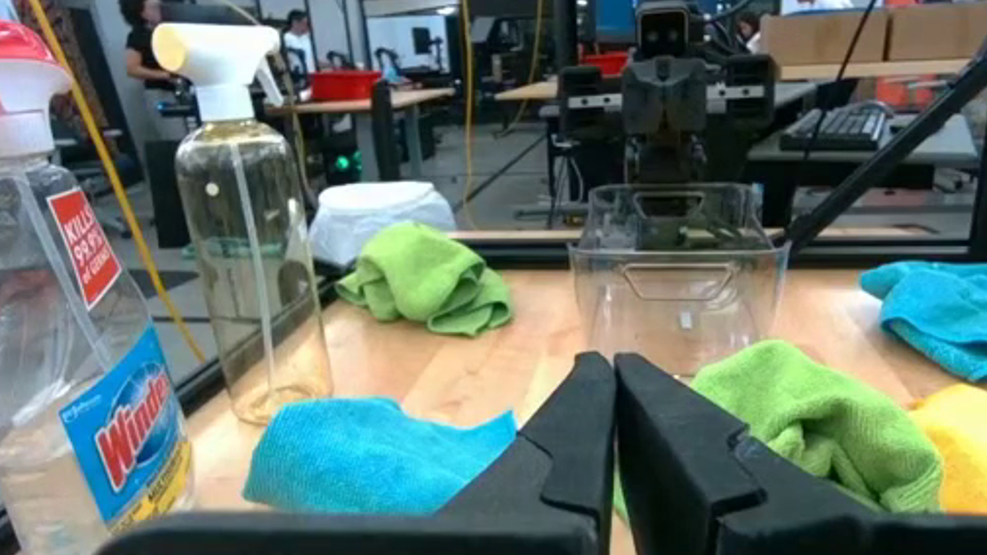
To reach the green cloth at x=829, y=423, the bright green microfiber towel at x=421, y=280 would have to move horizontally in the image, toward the right.
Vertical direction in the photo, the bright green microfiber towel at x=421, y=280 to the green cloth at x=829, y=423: down.
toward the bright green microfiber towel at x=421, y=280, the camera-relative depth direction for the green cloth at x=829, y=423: farther
